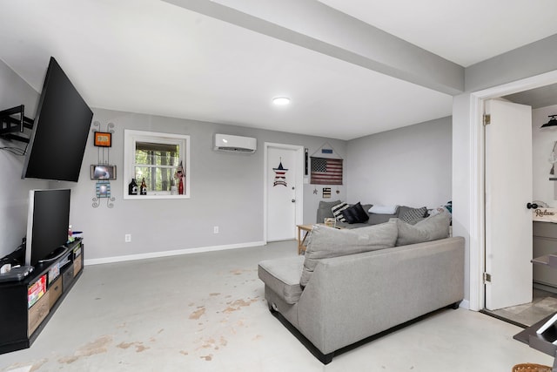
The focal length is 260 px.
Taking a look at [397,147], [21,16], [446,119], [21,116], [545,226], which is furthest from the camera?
[397,147]

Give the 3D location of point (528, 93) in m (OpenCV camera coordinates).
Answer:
(2.68, -0.99, 2.81)

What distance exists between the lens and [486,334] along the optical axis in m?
2.04

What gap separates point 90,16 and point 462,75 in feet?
10.3

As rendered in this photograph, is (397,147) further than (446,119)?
Yes

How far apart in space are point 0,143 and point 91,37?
133cm

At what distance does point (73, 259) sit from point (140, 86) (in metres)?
2.18

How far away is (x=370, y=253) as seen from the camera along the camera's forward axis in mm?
1872

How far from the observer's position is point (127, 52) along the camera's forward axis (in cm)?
231

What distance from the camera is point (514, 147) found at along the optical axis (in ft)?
8.40

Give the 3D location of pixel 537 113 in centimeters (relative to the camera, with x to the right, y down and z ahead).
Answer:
(330, -92, 334)

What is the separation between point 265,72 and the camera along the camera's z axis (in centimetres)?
267

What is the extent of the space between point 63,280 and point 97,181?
163 cm

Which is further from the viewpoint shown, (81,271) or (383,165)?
(383,165)

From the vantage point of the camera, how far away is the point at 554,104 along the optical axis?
3.16 meters

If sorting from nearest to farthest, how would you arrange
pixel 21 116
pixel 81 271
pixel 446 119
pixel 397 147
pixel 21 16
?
pixel 21 16 < pixel 21 116 < pixel 81 271 < pixel 446 119 < pixel 397 147

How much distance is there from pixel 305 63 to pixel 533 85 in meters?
1.88

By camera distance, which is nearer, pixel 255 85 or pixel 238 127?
pixel 255 85

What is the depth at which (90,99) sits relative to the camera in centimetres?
352

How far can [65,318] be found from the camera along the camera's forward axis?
2.28 meters

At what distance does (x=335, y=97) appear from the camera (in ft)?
11.1

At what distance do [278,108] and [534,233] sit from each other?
11.4ft

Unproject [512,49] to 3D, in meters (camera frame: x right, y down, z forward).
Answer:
(1.95, -1.14, 2.19)
